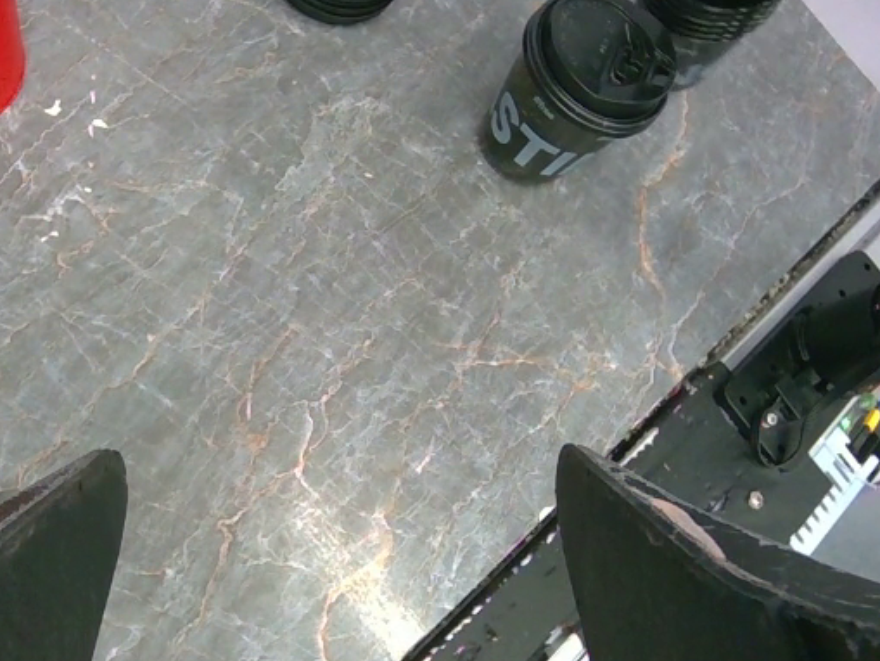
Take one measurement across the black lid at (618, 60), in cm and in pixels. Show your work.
Real span ≈ 7.9 cm
Opposite edges: (544, 16), (667, 90)
Apparent span = sqrt((667 - 544)^2 + (90 - 16)^2) = 144 px
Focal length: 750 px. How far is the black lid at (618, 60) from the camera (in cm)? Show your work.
Distance from the camera = focal length * real span / apparent span = 750 * 7.9 / 144 = 41.1 cm
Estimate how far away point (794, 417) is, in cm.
49.2
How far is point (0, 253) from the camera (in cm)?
38.2
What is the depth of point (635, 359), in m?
0.48
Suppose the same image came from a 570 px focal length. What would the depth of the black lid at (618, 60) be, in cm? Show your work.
Distance from the camera = focal length * real span / apparent span = 570 * 7.9 / 144 = 31.3 cm
